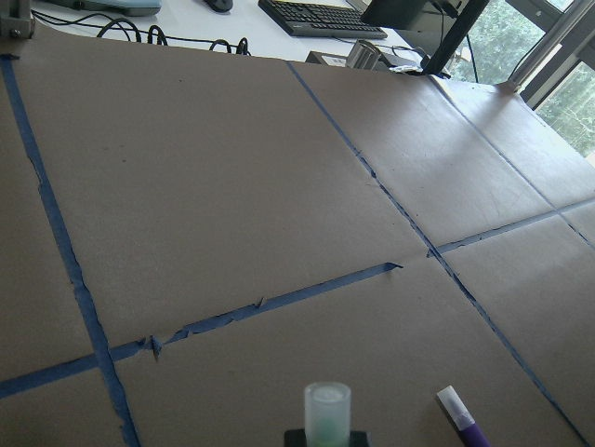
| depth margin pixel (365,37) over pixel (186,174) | 32 in. |
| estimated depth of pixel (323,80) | 29 in. |
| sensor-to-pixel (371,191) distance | 22 in. |
